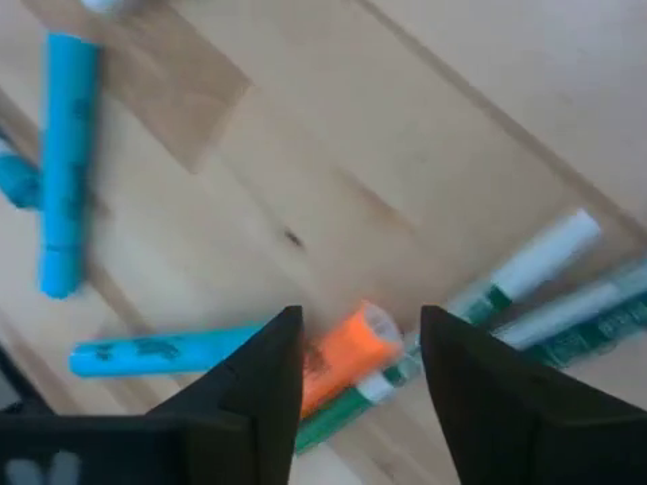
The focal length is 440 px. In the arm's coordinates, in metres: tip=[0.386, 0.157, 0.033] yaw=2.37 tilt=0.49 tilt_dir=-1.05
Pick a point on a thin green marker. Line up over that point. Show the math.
Thin green marker: at (568, 237)
Where the gripper would land: (409, 275)
Offset right in the picture ≈ 0.045 m
Offset up in the picture ≈ 0.018 m
Picture right, in the arm's axes = (cos(yaw), sin(yaw)) = (cos(2.37), sin(2.37)) = (-0.717, 0.697)
Picture up, in the arm's axes = (-sin(yaw), cos(yaw)) = (-0.697, -0.717)
Move = offset right × picture right + offset up × picture up = 0.045 × (-0.717, 0.697) + 0.018 × (-0.697, -0.717) = (-0.045, 0.018) m
Target = tip + move = (0.386, 0.157) + (-0.045, 0.018) = (0.341, 0.175) m
Distance to move = √((-0.045)² + 0.018²) = 0.048 m
Lined up before moving (within 0.02 m)? 0.048 ≥ 0.02, so no
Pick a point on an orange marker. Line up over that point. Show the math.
Orange marker: at (361, 345)
Where the gripper would land: (409, 275)
Offset right in the picture ≈ -0.010 m
Offset up in the picture ≈ -0.021 m
Picture right, in the arm's axes = (cos(yaw), sin(yaw)) = (cos(2.37), sin(2.37)) = (-0.717, 0.697)
Picture up, in the arm's axes = (-sin(yaw), cos(yaw)) = (-0.697, -0.717)
Move = offset right × picture right + offset up × picture up = -0.010 × (-0.717, 0.697) + (-0.021) × (-0.697, -0.717) = (0.022, 0.008) m
Target = tip + move = (0.386, 0.157) + (0.022, 0.008) = (0.408, 0.165) m
Distance to move = √(0.022² + 0.008²) = 0.023 m
Lined up before moving (within 0.02 m)? 0.023 ≥ 0.02, so no
